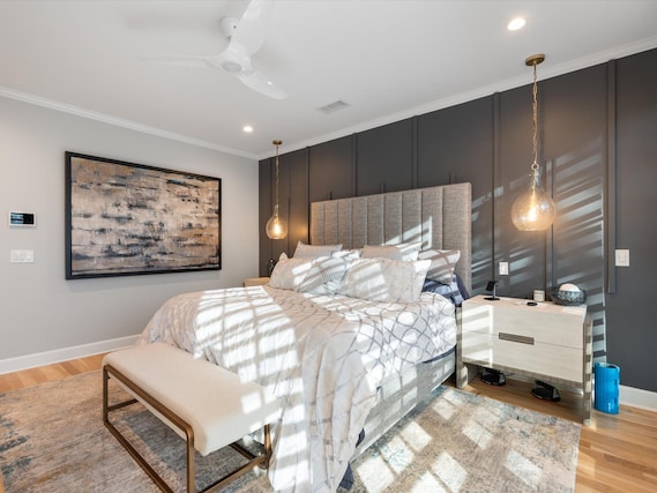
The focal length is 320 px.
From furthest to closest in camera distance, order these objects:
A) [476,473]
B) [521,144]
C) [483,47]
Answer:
[521,144]
[483,47]
[476,473]

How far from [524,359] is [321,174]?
322 cm

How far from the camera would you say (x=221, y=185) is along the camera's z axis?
4884mm

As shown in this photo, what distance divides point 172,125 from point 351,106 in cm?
228

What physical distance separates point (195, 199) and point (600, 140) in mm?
4491

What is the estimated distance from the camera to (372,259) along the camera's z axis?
10.3 feet

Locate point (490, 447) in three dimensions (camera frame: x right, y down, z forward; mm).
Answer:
(984, 1230, 2023)

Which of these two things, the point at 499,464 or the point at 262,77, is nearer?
the point at 499,464

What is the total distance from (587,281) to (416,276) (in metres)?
1.38

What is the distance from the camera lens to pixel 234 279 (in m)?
5.09

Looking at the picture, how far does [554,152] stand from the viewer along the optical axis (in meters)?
2.91

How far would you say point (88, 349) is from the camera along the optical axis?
359 cm

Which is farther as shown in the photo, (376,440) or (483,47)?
(483,47)

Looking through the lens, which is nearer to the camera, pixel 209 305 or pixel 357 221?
pixel 209 305

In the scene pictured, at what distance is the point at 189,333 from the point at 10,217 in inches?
97.4

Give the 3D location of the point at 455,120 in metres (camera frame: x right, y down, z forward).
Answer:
(1.32, -1.32, 3.44)

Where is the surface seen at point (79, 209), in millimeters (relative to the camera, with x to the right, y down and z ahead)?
(-2804, -415, 3491)

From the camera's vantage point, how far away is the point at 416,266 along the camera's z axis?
2.83 metres

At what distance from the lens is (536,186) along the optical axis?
2.79m

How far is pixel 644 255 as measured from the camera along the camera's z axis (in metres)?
2.55

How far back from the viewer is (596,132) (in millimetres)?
2734

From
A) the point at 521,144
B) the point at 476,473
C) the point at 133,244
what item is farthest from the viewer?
the point at 133,244

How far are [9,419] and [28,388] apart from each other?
626 millimetres
